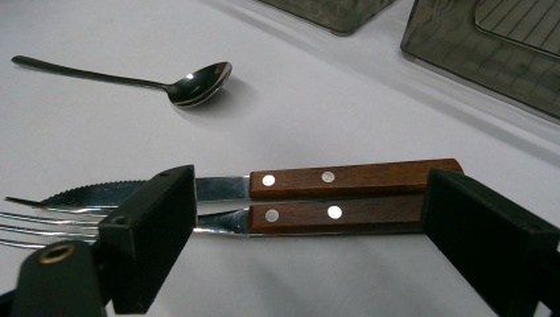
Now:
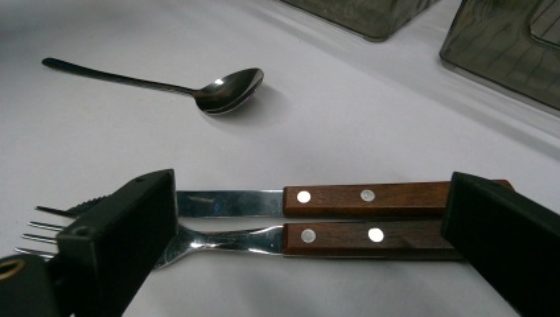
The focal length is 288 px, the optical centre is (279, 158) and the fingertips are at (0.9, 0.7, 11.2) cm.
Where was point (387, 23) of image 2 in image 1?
[353, 18]
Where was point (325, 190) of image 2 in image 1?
[288, 174]
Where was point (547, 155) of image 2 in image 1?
[494, 136]
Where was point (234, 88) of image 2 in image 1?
[204, 82]
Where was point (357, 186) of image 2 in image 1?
[318, 169]
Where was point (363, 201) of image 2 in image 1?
[324, 182]
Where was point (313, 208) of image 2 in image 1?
[277, 190]
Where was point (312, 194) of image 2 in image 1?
[276, 178]
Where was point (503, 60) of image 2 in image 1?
[458, 51]
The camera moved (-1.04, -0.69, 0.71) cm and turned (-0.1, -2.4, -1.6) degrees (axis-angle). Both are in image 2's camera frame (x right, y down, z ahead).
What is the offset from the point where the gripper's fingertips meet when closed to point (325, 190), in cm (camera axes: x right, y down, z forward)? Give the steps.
Match in image 1: (288, 174)
Lens distortion: small
Corrected for the turn = (288, 174) rotated by (0.1, 2.4, 1.6) degrees = (300, 174)
Disparity in x = 300 − 325 = -25 px
Pixels from centre = 300 − 279 = 21 px
Depth = (focal length × move right − pixels from centre × move ahead) / disparity = (288 × (-1.04) − 21 × 0.71) / (-25) = (-299.52 − 14.91) / (-25) = -314.43 / (-25) = 12.6 cm
Right of the camera = (x − centre x) × depth / focal length = (325 − 279) × 12.6 / 288 = 2.0 cm
Down from the camera = (y − centre y) × depth / focal length = (190 − 158) × 12.6 / 288 = 1.4 cm
From the fingertips = (right, down, depth) − fingertips = (2.0, 1.4, 12.6) − (0.9, 0.7, 11.2) = (1.1, 0.7, 1.4) cm
Would closing now pinch that exact spot? maybe
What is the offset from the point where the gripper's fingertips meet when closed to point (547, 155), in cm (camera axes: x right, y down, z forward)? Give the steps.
Match in image 1: (494, 136)
Lens distortion: small
Corrected for the turn = (494, 136) rotated by (0.1, 2.4, 1.6) degrees = (514, 141)
Disparity in x = 514 − 547 = -33 px
Pixels from centre = 514 − 279 = 235 px
Depth = (focal length × move right − pixels from centre × move ahead) / disparity = (288 × (-1.04) − 235 × 0.71) / (-33) = (-299.52 − 166.85) / (-33) = -466.37 / (-33) = 14.1 cm
Right of the camera = (x − centre x) × depth / focal length = (547 − 279) × 14.1 / 288 = 13.1 cm
Down from the camera = (y − centre y) × depth / focal length = (155 − 158) × 14.1 / 288 = -0.1 cm
From the fingertips = (right, down, depth) − fingertips = (13.1, -0.1, 14.1) − (0.9, 0.7, 11.2) = (12.2, -0.8, 2.9) cm
Would closing now pinch that exact spot? no
